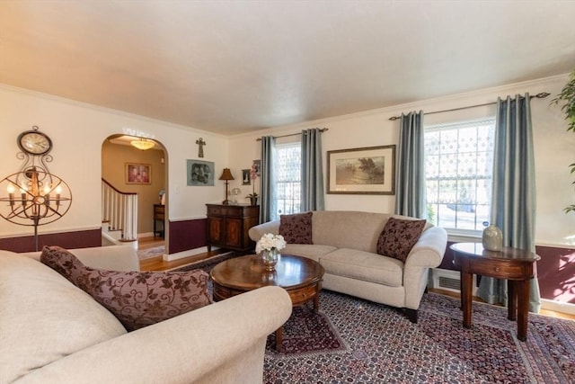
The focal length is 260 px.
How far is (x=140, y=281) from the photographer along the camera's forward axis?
3.36 feet

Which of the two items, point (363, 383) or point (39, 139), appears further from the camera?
point (39, 139)

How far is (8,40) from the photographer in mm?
1970

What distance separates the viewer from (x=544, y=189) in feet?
8.97

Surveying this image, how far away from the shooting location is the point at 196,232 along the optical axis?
493cm

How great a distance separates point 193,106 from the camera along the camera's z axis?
354 centimetres

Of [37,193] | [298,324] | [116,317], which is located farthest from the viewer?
[37,193]

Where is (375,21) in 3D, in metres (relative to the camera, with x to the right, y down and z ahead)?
(0.60, -1.17, 1.76)

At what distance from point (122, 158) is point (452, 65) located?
7127mm

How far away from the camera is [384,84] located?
2836mm

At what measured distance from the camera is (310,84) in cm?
280

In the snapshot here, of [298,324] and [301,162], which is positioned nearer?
[298,324]

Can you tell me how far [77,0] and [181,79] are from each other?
3.68ft

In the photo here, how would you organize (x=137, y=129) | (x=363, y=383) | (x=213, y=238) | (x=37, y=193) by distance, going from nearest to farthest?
(x=363, y=383) → (x=37, y=193) → (x=137, y=129) → (x=213, y=238)

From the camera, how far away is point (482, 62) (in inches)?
92.2

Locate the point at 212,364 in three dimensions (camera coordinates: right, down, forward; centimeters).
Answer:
(-24, 56, 83)

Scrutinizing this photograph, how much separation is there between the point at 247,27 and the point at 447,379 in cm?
274

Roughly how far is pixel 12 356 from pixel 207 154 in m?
4.74

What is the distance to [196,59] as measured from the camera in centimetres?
226

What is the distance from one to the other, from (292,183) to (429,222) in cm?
228

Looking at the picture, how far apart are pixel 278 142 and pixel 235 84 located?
2.01 m

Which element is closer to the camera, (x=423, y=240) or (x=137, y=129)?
(x=423, y=240)

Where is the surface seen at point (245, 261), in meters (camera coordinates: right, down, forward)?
(-0.43, 0.71, 2.64)
